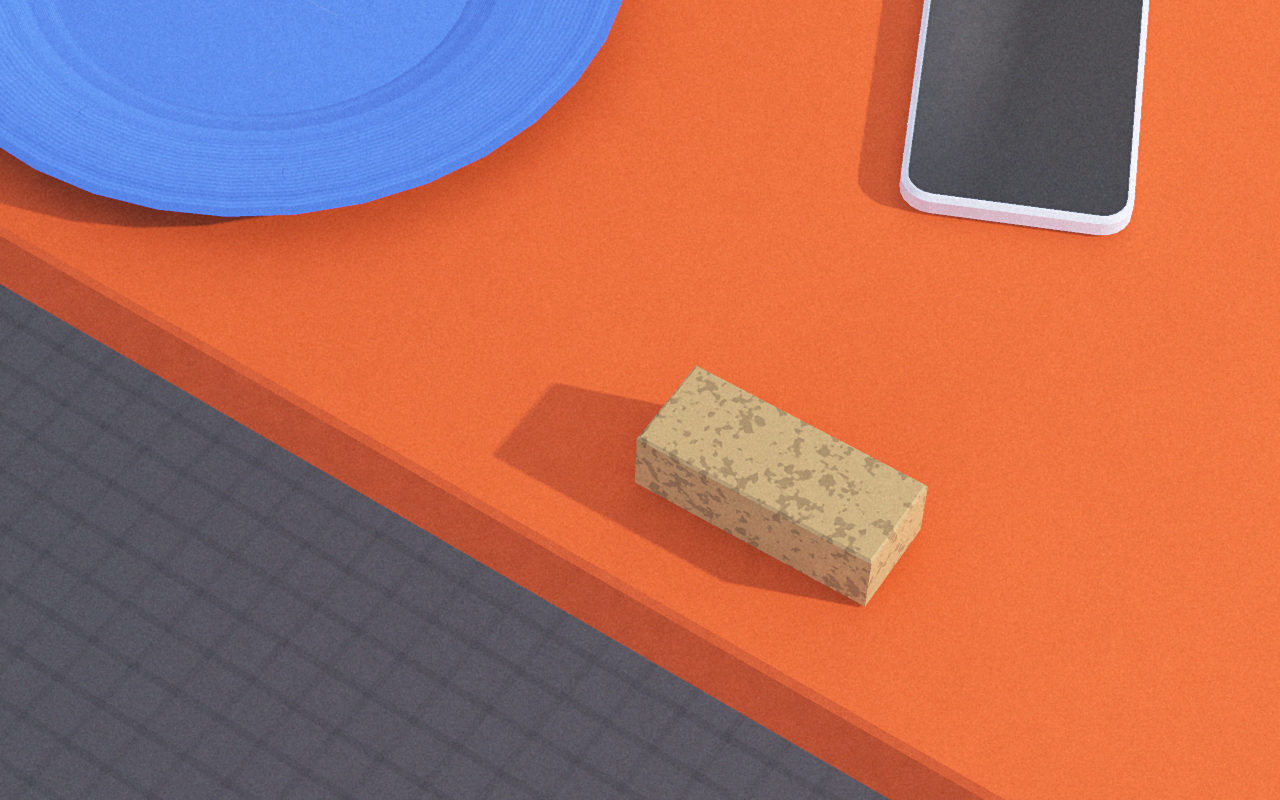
Distance between the box near 780,484 and the spot at pixel 553,20 please
A: 12.5 centimetres
B: 19.3 centimetres
B
dist the spot at pixel 218,714 to the spot at pixel 1177,287?
A: 54.1 centimetres
B: 107.6 centimetres
B
How far does the camera sit from the box near 780,484?
A: 151.6 centimetres
B: 84.7 centimetres
B
Give me the range from the camera to the spot at pixel 553,20.
A: 34.5 centimetres
B: 57.6 centimetres
C: 96.3 centimetres
D: 20.6 centimetres
C
Looking from the camera, how much further away is the spot at pixel 218,714 than the spot at pixel 1234,574?
A: 102.8 centimetres
B: 163.5 centimetres
C: 64.7 centimetres
A
If I drew a straight line from the spot at pixel 525,590 to the spot at pixel 574,178, how long would it be?
A: 61.4 centimetres
B: 36.8 centimetres
C: 102.6 centimetres
C
Work out how far the spot at pixel 1177,287 is from the camera's viewpoint.
A: 92.1 centimetres
B: 42.1 centimetres
A
Compare the depth of the spot at pixel 81,96 and the spot at pixel 525,590; which is closer to the camera?
A: the spot at pixel 525,590
B: the spot at pixel 81,96
B
